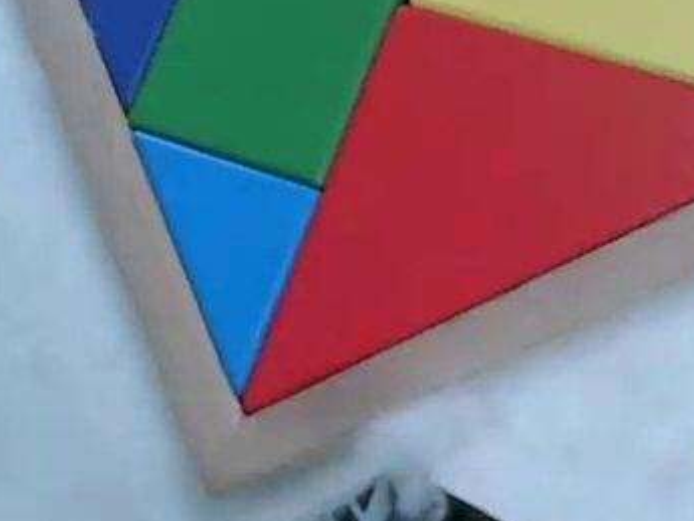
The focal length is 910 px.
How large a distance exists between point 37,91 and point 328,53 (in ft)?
0.17

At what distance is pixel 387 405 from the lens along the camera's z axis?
0.446ft

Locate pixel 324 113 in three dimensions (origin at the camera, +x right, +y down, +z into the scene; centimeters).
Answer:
(-0.3, -2.3, 14.8)

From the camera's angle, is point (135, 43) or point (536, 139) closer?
point (536, 139)

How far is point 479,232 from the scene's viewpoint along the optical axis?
137mm

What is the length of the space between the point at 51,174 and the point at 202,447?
0.178 feet

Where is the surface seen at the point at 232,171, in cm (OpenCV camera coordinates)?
(-1.8, -1.4, 15.1)

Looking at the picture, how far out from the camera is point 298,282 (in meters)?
0.14

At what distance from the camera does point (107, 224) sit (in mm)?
157

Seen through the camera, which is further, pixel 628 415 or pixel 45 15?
pixel 45 15

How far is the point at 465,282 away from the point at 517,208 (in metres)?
0.01

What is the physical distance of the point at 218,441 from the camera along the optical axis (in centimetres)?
14.3

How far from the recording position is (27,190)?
163 millimetres

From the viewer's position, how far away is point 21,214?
16.2cm

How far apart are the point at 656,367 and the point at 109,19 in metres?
0.11

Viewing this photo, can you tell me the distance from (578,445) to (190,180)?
2.95 inches

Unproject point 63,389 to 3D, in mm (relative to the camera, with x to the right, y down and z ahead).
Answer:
(-46, 21, 153)

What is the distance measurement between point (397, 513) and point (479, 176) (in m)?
0.05

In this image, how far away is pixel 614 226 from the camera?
132 mm

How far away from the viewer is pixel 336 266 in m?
0.14

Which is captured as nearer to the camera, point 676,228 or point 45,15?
point 676,228
